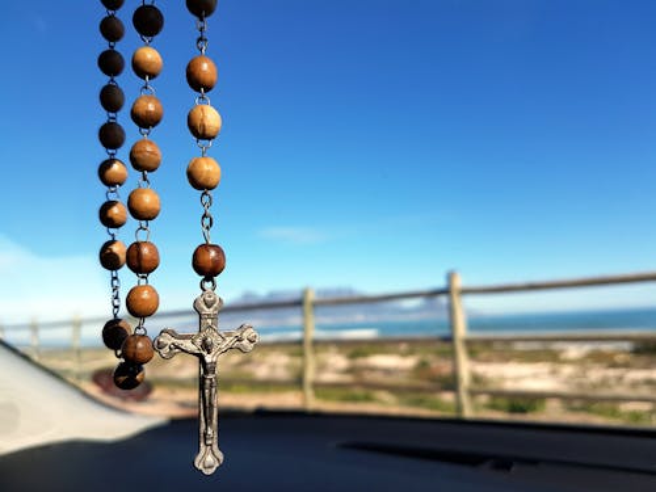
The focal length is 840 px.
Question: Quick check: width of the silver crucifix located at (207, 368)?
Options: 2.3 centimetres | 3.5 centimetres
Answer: 2.3 centimetres

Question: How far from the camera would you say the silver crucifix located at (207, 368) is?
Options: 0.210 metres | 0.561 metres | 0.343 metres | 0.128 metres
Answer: 0.210 metres

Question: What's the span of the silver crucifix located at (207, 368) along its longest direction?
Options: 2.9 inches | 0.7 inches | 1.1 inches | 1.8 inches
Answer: 1.8 inches

